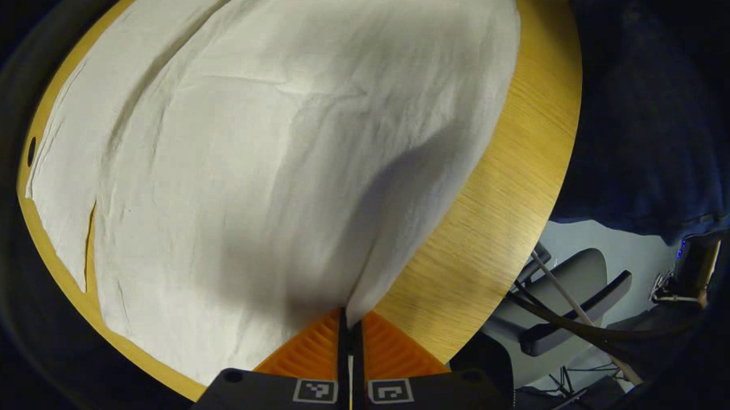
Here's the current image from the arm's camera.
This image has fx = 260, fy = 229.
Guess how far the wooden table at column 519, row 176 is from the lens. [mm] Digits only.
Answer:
121
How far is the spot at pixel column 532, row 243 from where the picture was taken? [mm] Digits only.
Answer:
124
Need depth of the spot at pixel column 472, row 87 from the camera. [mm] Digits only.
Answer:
114
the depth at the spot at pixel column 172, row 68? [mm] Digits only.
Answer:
106
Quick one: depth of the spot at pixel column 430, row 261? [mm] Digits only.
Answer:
124
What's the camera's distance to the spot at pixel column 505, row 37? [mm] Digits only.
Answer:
111
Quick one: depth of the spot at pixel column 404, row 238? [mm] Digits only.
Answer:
121
